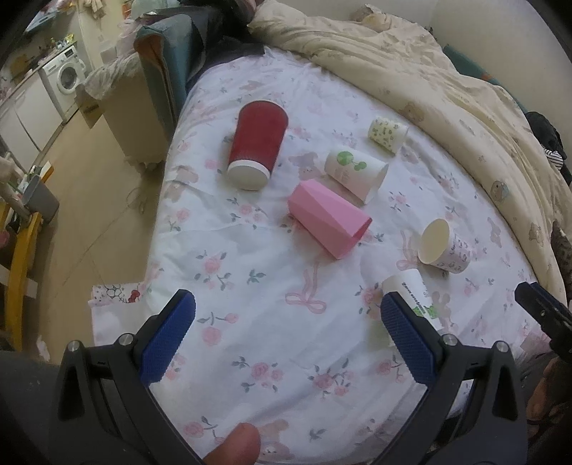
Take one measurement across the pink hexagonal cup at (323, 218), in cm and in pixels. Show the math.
Physical size ~ 5.6 cm
Endpoints: (311, 234), (340, 197)
Size in pixels = sqrt((340 - 311)**2 + (234 - 197)**2) = 47 px
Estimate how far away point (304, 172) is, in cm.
33.8
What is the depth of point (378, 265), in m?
0.280
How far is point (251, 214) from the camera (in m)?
0.292
